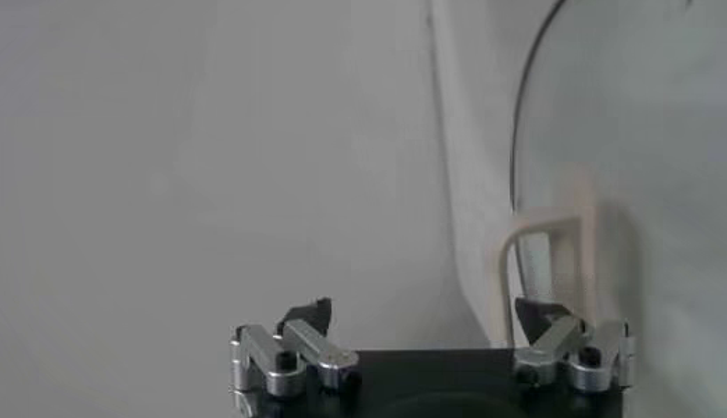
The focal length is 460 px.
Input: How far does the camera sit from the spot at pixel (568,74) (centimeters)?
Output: 23.8 cm
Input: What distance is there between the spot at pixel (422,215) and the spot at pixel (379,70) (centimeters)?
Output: 19.1 cm
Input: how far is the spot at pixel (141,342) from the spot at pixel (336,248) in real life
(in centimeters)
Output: 28.8 cm
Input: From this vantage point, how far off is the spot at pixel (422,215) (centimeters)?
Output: 59.6 cm
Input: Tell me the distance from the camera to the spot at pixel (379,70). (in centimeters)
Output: 53.8 cm
